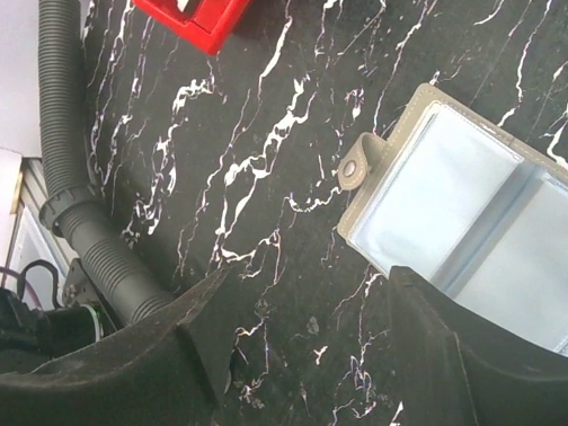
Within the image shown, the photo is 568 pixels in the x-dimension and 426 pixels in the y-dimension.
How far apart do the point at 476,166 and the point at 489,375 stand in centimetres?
19.4

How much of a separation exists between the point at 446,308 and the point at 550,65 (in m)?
0.184

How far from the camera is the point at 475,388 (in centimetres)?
6.7

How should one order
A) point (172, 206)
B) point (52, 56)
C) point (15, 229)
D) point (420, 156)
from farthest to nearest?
point (15, 229) → point (52, 56) → point (172, 206) → point (420, 156)

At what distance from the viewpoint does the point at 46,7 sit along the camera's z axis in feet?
1.956

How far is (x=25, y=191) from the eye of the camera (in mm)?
756

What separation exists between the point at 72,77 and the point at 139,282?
293mm

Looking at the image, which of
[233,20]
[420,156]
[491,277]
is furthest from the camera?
[233,20]

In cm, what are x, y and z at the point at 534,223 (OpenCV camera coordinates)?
(11.7, 0.5, 21.9)

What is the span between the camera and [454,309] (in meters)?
0.100

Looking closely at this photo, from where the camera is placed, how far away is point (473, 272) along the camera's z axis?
0.239m

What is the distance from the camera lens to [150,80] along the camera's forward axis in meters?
0.499

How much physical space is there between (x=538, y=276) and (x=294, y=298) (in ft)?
0.573

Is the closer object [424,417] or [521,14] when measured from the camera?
[424,417]

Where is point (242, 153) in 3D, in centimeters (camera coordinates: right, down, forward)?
(-3.2, -4.7, 39.4)

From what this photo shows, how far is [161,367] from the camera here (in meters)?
0.079

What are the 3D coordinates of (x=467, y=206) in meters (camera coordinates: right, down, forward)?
(0.093, -0.003, 0.241)

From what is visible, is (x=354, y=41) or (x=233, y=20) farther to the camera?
(x=233, y=20)

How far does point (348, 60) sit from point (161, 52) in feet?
0.785

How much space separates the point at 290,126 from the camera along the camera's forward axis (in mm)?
356

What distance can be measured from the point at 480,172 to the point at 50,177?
0.473 m

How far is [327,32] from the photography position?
0.331m

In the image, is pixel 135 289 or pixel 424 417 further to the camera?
pixel 135 289
